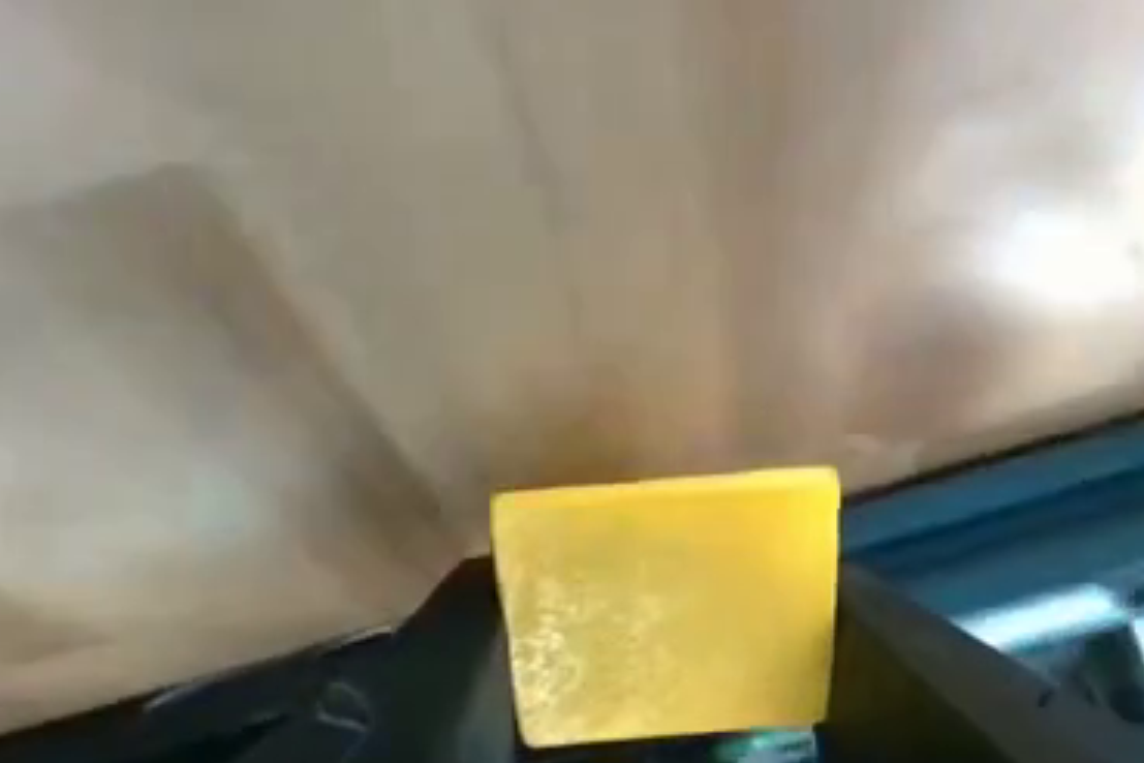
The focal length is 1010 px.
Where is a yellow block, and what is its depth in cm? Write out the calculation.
Position in the image: (668, 575)
Edge pixels: (506, 620), (833, 594)
Size in pixels = sqrt((833 - 506)^2 + (620 - 594)^2) = 328 px
Actual size: about 3.1 cm
Distance = focal length * actual size / size in pixels = 1010 * 3.1 / 328 = 9.5 cm
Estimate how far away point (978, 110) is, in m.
0.084
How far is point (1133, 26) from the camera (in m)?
0.079
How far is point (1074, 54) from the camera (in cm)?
8.1
